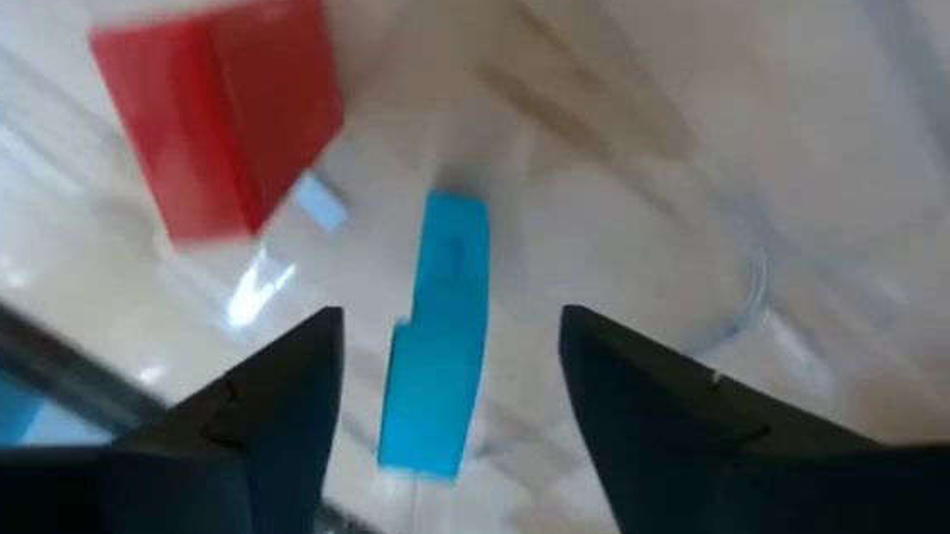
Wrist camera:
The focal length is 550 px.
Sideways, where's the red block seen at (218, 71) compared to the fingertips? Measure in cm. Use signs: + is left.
+3.7
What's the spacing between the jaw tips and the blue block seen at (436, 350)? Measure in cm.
0.6
